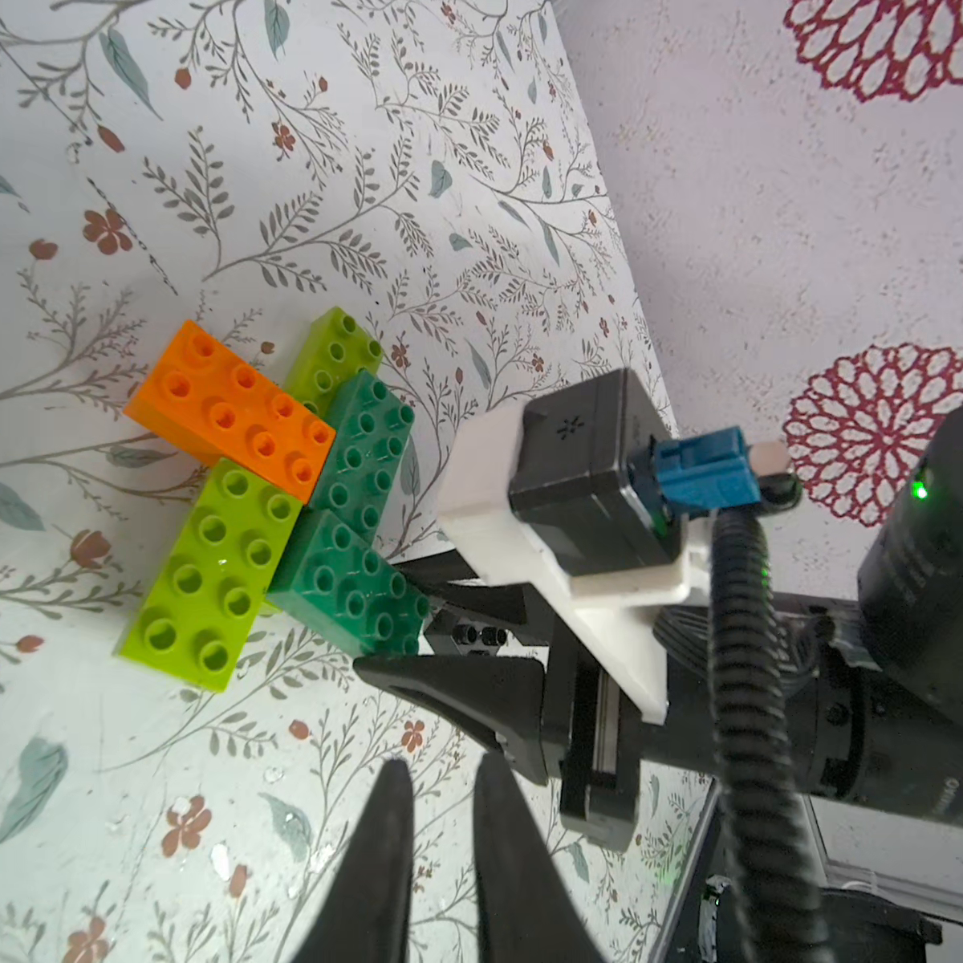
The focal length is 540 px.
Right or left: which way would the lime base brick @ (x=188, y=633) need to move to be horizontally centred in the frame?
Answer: Right
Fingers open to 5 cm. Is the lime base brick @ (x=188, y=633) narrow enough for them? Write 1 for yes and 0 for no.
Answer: 1
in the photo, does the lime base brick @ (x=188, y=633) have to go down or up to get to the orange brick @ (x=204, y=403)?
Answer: Up
